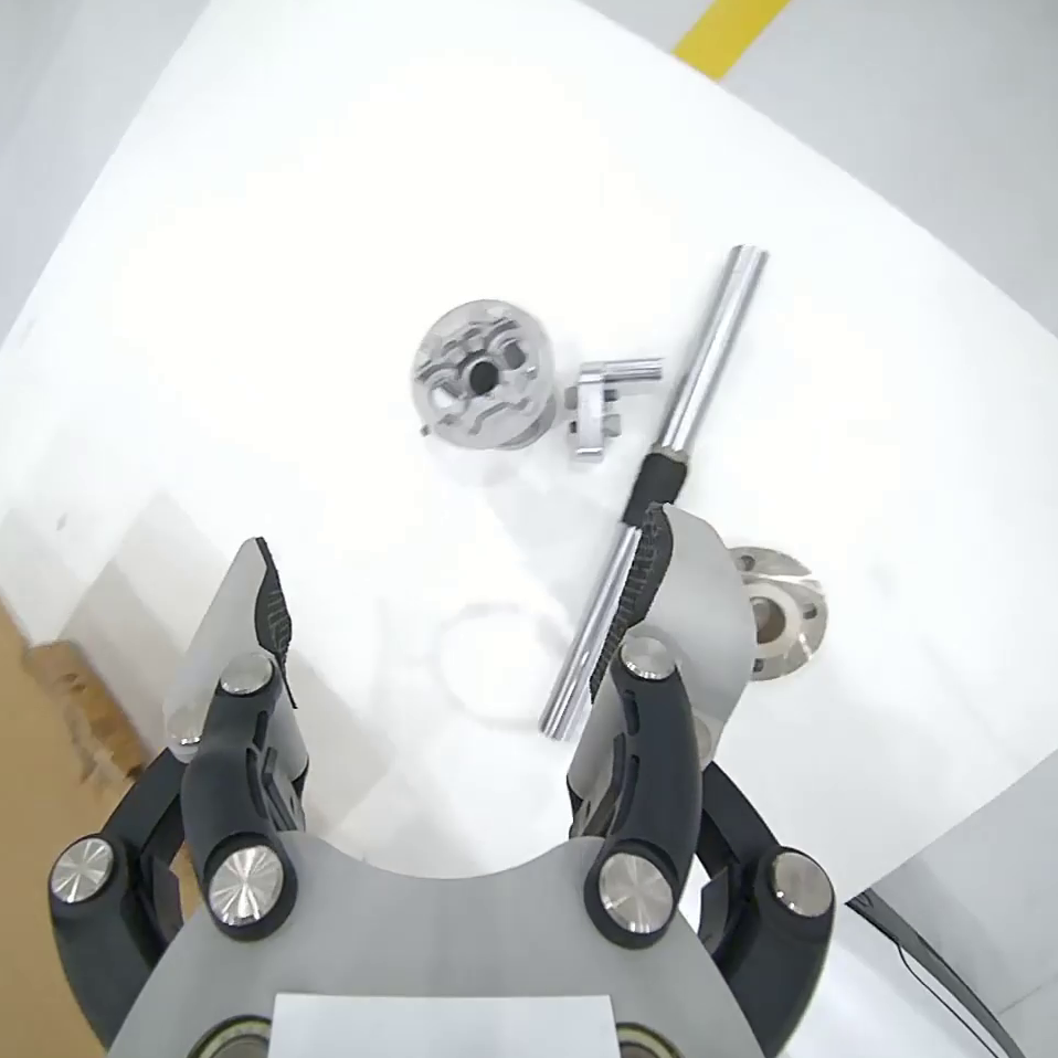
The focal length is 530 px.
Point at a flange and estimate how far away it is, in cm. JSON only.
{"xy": [785, 614], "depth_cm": 21.1}
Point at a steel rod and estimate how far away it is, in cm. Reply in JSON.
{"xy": [701, 348], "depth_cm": 22.5}
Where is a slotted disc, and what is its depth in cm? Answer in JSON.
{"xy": [484, 374], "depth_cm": 20.4}
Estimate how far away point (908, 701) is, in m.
0.200
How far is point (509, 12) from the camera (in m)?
0.260
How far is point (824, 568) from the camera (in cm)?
21.2
